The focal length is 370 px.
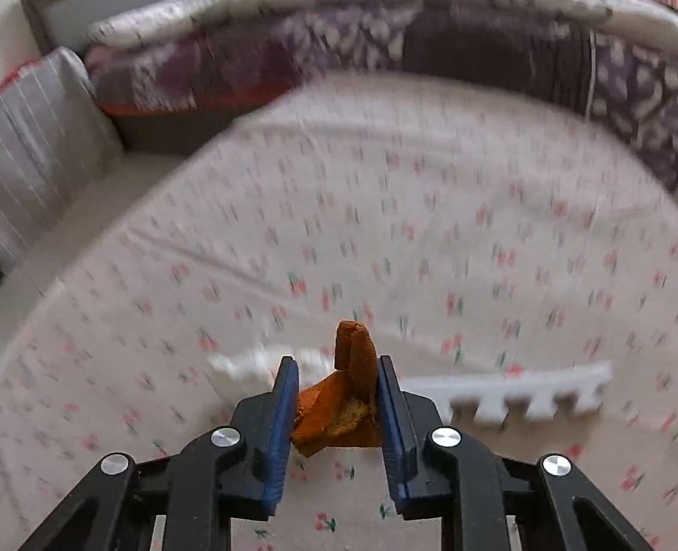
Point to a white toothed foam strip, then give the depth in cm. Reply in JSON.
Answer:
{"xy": [523, 396], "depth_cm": 16.9}

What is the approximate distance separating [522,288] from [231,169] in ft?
1.03

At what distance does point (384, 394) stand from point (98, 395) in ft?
0.81

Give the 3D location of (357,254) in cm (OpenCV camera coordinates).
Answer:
(1.4, -1.5, 27.1)

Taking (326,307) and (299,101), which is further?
(299,101)

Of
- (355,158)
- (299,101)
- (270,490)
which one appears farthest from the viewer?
(299,101)

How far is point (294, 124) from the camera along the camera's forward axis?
40.8 cm

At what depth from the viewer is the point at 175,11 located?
1.12m

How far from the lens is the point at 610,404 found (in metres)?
0.16

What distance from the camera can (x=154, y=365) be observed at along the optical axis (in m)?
0.24

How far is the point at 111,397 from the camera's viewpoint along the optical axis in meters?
0.23

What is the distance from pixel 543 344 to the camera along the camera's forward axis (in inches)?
7.77

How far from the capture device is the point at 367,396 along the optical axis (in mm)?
117

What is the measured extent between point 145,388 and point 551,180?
14.53 inches

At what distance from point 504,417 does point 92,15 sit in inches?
74.74

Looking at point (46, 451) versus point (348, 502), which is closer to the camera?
point (348, 502)

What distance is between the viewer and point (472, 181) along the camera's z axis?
0.29 meters

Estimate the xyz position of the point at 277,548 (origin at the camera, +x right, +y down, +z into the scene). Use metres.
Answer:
(-0.032, 0.142, 0.152)
